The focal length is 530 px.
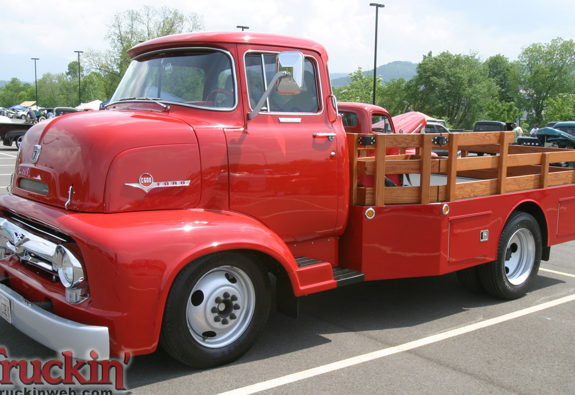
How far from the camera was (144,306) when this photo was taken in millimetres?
3201

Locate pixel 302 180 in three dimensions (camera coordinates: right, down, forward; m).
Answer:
(0.12, -0.13, 4.19)

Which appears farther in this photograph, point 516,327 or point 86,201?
point 516,327

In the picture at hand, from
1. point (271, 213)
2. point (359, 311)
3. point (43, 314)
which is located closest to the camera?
point (43, 314)

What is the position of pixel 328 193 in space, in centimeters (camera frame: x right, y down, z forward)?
(33, -3, 436)

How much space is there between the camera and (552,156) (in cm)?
584

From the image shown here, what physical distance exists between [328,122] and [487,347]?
7.23 feet

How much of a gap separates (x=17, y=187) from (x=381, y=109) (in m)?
7.38

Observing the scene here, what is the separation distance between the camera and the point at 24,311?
130 inches

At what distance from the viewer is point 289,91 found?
3907 millimetres

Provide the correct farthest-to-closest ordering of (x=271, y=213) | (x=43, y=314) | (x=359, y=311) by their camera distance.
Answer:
(x=359, y=311)
(x=271, y=213)
(x=43, y=314)

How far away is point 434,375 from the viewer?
372 cm

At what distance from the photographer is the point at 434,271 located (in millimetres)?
4756

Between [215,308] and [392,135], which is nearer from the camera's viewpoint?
[215,308]

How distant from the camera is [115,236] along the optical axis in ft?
10.3

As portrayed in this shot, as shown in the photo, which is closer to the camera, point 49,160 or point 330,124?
point 49,160

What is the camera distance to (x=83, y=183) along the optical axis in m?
3.37

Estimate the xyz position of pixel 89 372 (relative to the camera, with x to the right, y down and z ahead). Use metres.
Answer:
(-1.34, 1.19, 3.60)

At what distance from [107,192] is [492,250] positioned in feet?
12.2

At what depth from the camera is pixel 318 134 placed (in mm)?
4289

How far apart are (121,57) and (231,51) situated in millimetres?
55644

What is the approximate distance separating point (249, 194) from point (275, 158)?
13.8 inches

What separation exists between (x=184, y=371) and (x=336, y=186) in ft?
6.07
